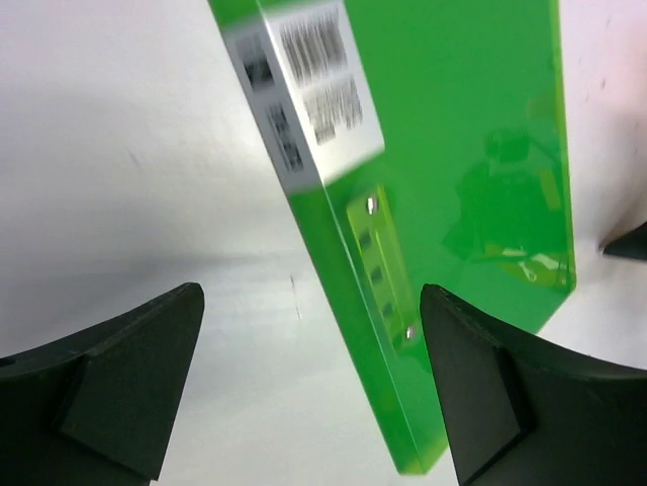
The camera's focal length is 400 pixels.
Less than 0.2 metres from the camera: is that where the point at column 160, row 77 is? Yep
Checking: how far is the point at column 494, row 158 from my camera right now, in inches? The point at column 494, row 158 sits about 10.3 inches away.
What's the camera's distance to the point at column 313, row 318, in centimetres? Estimated at 20.6 centimetres.
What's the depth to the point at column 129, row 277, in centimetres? 15.2 centimetres, roughly.
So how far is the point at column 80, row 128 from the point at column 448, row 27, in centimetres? Just about 18.7 centimetres.
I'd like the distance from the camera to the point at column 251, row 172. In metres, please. 0.169 metres.
